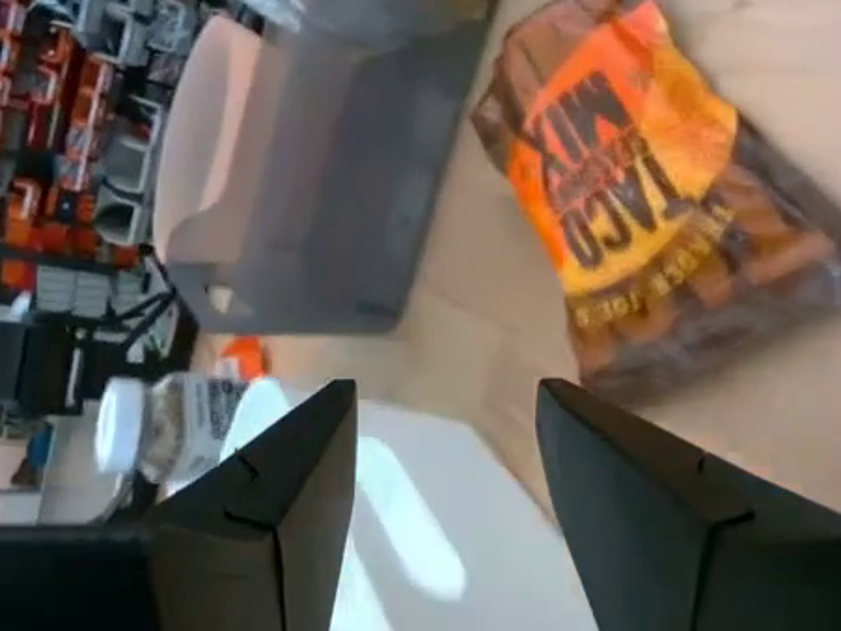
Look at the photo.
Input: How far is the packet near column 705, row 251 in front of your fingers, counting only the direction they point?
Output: 4.7 cm
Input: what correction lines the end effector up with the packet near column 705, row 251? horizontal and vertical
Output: right by 6.8 cm, up by 1.5 cm
